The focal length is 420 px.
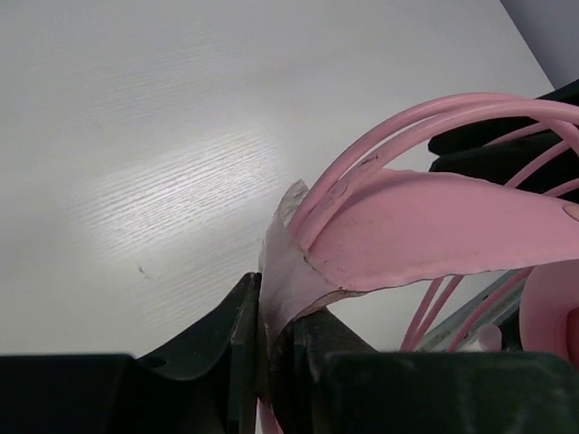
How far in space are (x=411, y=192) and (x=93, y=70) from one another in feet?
1.25

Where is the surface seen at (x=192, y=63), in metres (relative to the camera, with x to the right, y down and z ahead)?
(-0.101, -0.159, 0.446)

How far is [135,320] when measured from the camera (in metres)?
0.35

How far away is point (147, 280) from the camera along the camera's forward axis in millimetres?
362

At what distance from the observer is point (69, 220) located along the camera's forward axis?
0.36 meters

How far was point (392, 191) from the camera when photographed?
12.1cm

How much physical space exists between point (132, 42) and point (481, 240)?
421 millimetres

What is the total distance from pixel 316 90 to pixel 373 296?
24.1cm

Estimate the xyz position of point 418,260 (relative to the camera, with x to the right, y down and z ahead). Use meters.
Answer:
(0.032, 0.011, 0.105)

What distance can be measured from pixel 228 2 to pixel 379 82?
200 mm

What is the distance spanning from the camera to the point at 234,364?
8.1 centimetres

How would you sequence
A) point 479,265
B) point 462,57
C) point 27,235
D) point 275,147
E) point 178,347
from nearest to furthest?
point 178,347 < point 479,265 < point 27,235 < point 275,147 < point 462,57

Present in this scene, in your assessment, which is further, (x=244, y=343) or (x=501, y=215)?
(x=501, y=215)

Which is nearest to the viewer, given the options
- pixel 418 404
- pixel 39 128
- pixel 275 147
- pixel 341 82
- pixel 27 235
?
pixel 418 404

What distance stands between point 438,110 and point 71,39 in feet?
1.32

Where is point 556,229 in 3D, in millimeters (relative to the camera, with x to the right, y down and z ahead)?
(73, 4, 114)

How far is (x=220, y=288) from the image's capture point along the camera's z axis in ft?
1.25

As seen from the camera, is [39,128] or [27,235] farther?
[39,128]

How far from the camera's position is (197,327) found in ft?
0.31

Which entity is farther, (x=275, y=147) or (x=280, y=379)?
(x=275, y=147)

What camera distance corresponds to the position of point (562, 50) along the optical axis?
65.0 centimetres

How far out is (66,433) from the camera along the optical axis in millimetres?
30

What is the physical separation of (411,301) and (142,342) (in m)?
0.27
